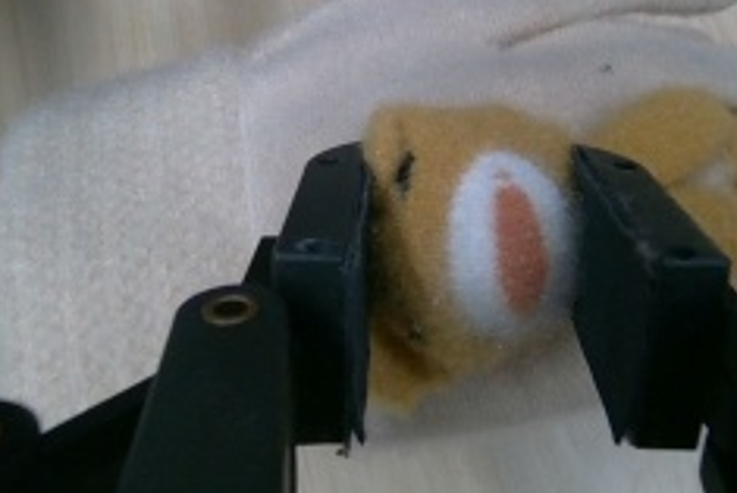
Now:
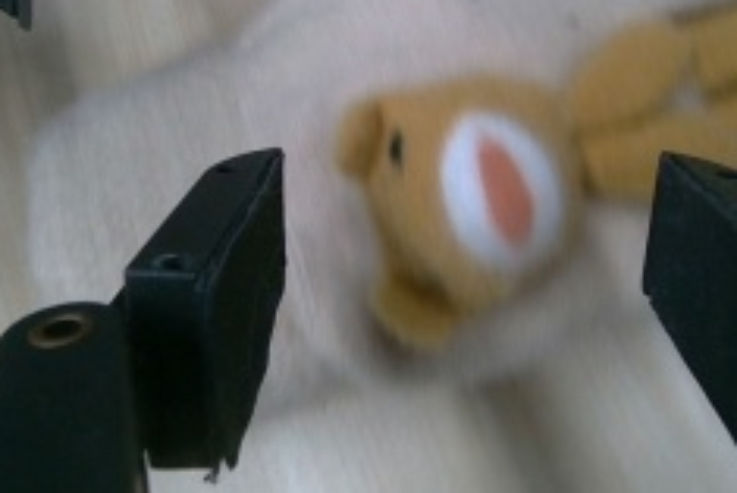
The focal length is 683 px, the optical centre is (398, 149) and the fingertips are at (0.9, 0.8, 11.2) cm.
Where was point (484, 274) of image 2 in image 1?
[475, 336]
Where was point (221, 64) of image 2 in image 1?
[227, 73]
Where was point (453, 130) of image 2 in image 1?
[471, 165]
